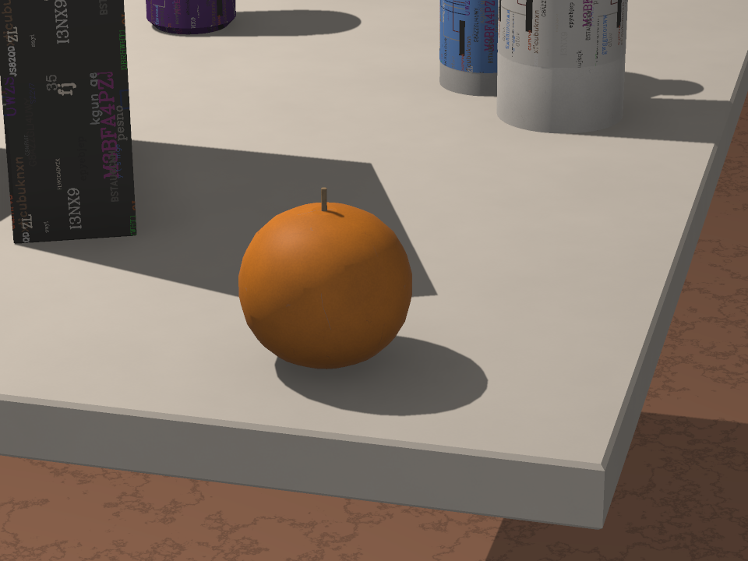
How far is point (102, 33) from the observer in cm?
100.4

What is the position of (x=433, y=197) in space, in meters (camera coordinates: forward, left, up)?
(1.098, -0.032, 0.045)

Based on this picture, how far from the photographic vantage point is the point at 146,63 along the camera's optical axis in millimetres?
1335

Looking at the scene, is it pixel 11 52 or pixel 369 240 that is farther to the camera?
pixel 11 52

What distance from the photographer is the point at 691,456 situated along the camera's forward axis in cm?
259.9

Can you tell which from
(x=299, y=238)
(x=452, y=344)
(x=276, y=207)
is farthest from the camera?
(x=276, y=207)

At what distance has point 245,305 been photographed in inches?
34.70

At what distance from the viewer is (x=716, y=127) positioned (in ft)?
3.951

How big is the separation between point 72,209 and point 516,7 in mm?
302

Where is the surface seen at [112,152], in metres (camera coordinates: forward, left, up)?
(1.028, 0.132, 0.065)

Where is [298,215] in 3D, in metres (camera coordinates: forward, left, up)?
(0.879, 0.033, 0.028)

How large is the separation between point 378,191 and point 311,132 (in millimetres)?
108

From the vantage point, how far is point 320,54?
53.22 inches

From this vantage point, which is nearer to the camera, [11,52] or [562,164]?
[11,52]

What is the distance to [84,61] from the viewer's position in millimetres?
1008

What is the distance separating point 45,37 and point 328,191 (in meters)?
0.188

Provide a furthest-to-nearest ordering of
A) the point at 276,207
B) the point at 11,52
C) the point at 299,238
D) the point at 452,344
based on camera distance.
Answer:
the point at 276,207
the point at 11,52
the point at 452,344
the point at 299,238

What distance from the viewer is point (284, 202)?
1093 millimetres

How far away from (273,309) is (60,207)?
0.212 m

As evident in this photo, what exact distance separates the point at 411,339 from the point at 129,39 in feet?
1.746

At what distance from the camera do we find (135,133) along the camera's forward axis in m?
1.201

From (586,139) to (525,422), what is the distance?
37.2 centimetres
